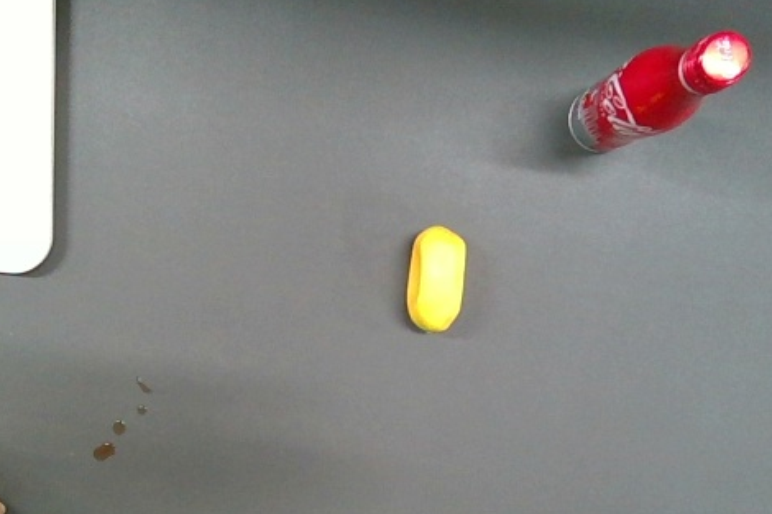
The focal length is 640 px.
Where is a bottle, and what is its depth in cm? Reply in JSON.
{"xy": [657, 91], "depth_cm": 37.0}
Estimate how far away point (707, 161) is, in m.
0.50
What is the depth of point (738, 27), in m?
0.48
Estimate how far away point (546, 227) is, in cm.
51.6
